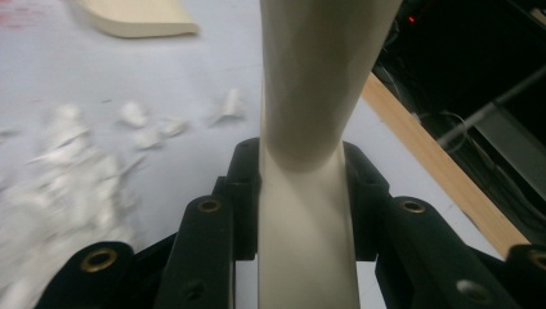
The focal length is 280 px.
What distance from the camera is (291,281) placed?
0.071 meters

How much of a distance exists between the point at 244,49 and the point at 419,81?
1522 mm

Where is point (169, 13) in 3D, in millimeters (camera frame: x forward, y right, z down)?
(306, -114, -155)

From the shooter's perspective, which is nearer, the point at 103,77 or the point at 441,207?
the point at 103,77

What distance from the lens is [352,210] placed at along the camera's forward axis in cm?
8.4

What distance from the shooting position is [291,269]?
7.3 cm

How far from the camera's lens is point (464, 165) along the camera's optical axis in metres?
1.504

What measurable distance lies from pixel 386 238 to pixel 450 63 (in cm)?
165.6

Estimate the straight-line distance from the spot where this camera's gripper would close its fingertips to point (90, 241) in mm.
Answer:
136

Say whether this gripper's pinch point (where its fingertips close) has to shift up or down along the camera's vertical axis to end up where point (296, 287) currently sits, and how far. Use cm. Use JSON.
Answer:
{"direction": "down", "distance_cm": 2.7}

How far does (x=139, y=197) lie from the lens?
0.190 m

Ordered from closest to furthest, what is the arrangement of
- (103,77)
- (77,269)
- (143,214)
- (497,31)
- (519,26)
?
1. (77,269)
2. (143,214)
3. (103,77)
4. (519,26)
5. (497,31)

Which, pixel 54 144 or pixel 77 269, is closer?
pixel 77 269

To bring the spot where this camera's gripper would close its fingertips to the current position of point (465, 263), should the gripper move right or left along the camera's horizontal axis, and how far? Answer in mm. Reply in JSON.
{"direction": "right", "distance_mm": 29}

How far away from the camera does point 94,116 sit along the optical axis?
211 mm

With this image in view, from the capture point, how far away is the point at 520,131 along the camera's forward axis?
4.038 feet

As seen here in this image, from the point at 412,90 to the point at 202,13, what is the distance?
155.4 centimetres

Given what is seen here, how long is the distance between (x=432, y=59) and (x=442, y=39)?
0.348 feet

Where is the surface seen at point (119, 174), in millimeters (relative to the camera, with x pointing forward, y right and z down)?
(193, -106, 14)

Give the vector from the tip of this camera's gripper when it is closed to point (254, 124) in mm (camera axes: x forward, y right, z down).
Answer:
(152, -26, -35)

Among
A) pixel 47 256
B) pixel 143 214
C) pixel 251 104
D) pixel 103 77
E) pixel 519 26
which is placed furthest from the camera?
pixel 519 26

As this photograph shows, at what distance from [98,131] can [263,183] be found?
0.173 m

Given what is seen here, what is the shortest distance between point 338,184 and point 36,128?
0.211m

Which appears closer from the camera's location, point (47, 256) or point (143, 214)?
point (47, 256)

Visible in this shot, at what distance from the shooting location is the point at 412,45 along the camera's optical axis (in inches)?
61.15

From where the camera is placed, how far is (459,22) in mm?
1339

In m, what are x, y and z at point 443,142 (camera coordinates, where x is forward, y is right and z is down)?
(1.466, 0.901, -0.063)
